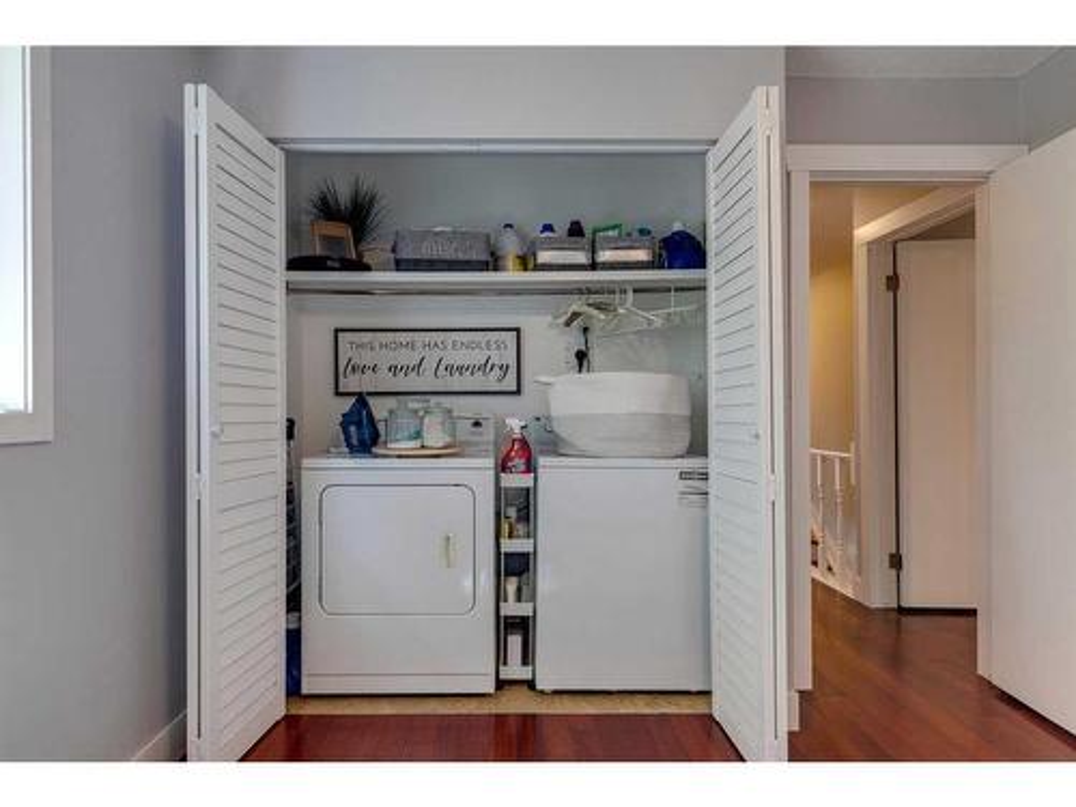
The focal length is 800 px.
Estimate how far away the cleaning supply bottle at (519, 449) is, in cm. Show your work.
Opposite edges: (518, 418), (516, 474)
True span ≈ 20.9 cm
Apparent span = √((518 − 516)² + (474 − 418)²) = 56 px
Depth = focal length × true span / apparent span = 800 × 20.9 / 56 = 298.6 cm
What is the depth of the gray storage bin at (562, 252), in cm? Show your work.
Opposite edges: (532, 252), (592, 252)
True span ≈ 22.7 cm
Apparent span = 592 − 532 = 60 px
Depth = focal length × true span / apparent span = 800 × 22.7 / 60 = 302.7 cm
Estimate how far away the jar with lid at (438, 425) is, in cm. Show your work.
Opposite edges: (437, 402), (437, 448)
True span ≈ 17.2 cm
Apparent span = 448 − 402 = 46 px
Depth = focal length × true span / apparent span = 800 × 17.2 / 46 = 299.1 cm
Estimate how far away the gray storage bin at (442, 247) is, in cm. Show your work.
Opposite edges: (392, 249), (491, 249)
True span ≈ 37.8 cm
Apparent span = 491 − 392 = 99 px
Depth = focal length × true span / apparent span = 800 × 37.8 / 99 = 305.5 cm
